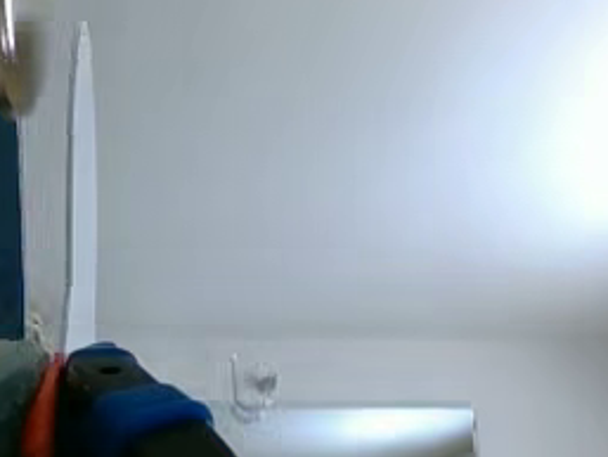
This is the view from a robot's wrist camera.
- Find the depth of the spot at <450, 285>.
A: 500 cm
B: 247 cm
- B
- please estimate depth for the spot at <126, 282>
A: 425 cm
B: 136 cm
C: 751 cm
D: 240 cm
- D
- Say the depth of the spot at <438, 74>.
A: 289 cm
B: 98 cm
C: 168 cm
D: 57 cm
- C
